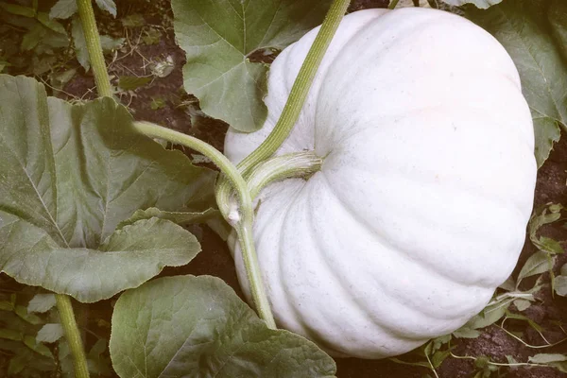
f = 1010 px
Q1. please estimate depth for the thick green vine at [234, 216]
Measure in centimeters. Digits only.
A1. 98.1

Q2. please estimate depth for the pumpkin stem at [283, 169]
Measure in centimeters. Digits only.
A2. 100.2

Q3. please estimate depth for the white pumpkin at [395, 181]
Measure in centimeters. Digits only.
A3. 93.2

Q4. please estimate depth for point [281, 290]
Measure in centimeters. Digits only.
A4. 100.5

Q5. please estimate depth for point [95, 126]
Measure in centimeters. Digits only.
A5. 102.3

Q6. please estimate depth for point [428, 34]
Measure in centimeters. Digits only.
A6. 97.2

